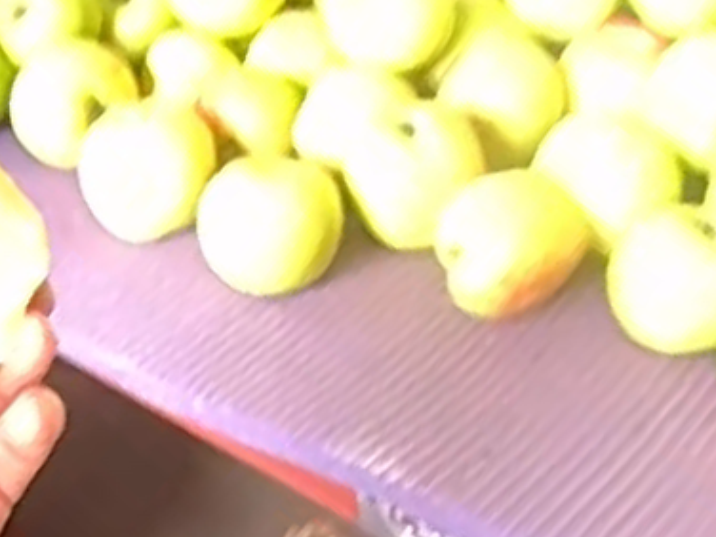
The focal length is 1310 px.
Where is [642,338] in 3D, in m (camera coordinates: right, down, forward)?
(0.122, 0.030, 0.578)

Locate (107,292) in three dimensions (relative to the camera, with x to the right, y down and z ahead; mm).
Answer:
(-120, 11, 622)

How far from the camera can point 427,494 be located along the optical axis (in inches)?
19.95

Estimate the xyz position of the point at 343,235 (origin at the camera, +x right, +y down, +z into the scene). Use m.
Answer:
(-0.007, -0.016, 0.637)

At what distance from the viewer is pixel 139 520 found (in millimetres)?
965

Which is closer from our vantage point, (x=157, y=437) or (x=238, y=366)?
(x=238, y=366)

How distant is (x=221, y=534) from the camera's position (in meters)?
0.992

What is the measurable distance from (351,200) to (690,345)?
17.1cm

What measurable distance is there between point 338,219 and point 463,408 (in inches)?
4.50

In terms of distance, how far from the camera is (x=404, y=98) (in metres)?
0.641

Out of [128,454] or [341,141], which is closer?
[341,141]

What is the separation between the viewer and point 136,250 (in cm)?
64.5

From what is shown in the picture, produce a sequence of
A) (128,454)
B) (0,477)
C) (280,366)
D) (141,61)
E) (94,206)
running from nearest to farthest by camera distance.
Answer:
(0,477), (280,366), (94,206), (141,61), (128,454)

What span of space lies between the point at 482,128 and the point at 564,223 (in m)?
0.110

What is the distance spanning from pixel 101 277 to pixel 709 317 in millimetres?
280

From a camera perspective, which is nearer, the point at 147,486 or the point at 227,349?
the point at 227,349

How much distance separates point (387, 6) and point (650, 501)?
30.6cm

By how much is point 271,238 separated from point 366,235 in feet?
0.208

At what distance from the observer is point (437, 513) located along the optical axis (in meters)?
0.503

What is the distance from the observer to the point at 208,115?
26.52 inches

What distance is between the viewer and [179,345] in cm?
59.3

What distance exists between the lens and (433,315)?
60.4cm

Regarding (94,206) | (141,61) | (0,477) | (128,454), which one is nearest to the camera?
(0,477)
